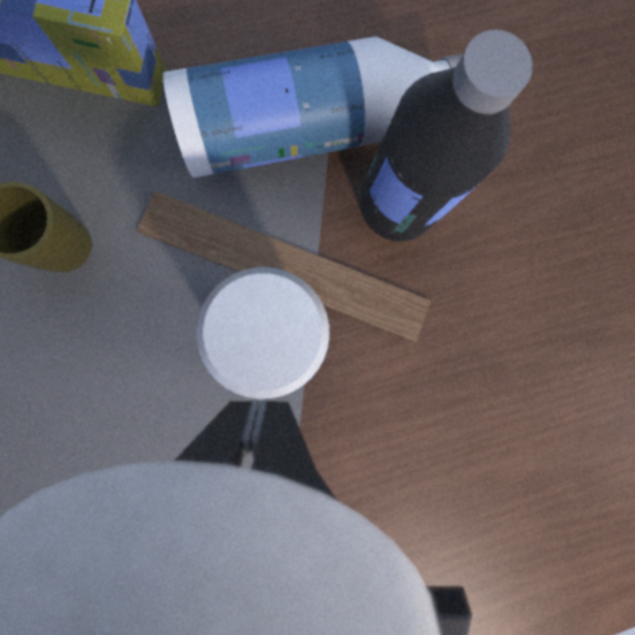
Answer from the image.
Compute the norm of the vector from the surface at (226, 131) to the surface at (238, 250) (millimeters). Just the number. 87
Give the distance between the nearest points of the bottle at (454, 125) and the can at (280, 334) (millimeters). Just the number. 85
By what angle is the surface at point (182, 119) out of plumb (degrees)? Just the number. 68
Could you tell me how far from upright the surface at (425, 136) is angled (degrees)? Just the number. 29
